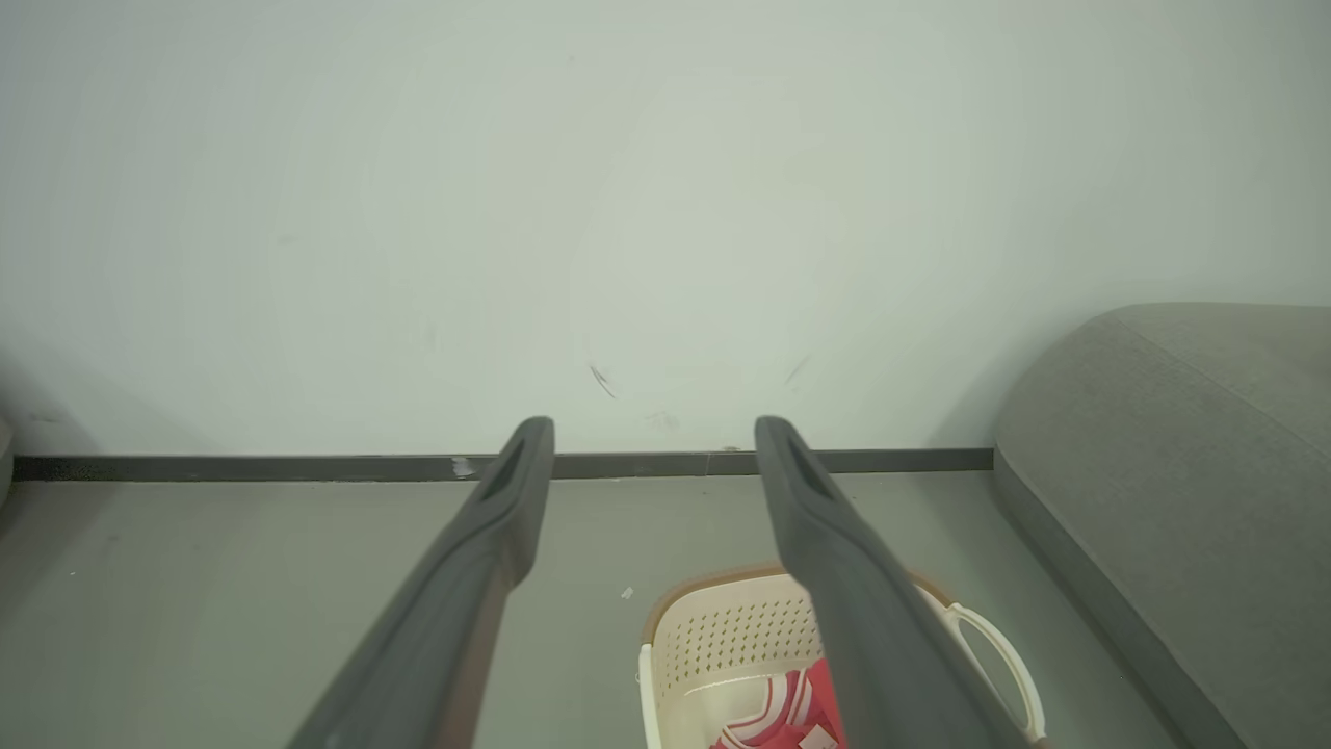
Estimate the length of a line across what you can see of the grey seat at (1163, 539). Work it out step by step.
Physical size ~ 42.0 cm
Edges: (1163, 304), (1163, 705)
Size in the image = 705 - 304 = 401 px
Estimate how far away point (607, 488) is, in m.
0.74
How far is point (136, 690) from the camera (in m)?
0.47
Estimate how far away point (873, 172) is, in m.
0.53
